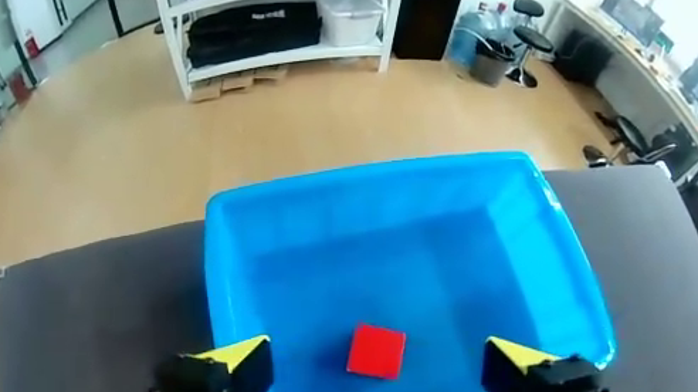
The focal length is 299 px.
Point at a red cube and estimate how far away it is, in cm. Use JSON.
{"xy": [376, 352], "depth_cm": 16.3}
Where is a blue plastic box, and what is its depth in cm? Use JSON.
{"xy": [322, 249], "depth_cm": 21.4}
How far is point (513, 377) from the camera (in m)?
0.086
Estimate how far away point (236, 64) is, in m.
1.207
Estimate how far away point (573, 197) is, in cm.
29.4
